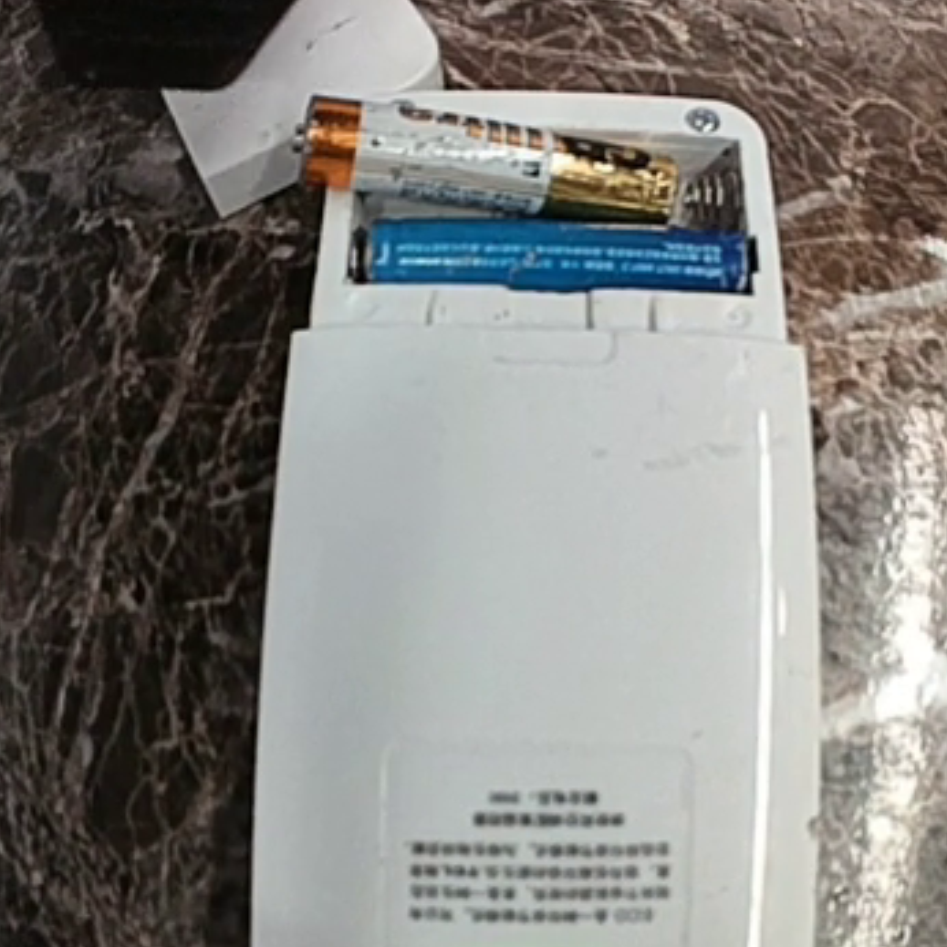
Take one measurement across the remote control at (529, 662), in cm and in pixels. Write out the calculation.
Real span ≈ 5.3 cm
Edges: (264, 662), (816, 662)
Span in pixels = 816 - 264 = 552 px
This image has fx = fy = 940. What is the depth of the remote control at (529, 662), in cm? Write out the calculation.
Depth = focal length × real span / span in pixels = 940 × 5.3 / 552 = 9.0 cm
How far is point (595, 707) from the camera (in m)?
0.086
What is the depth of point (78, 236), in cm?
11.5
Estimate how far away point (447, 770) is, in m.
0.086
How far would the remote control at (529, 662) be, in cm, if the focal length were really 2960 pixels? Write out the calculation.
Depth = focal length × real span / span in pixels = 2960 × 5.3 / 552 = 28.4 cm
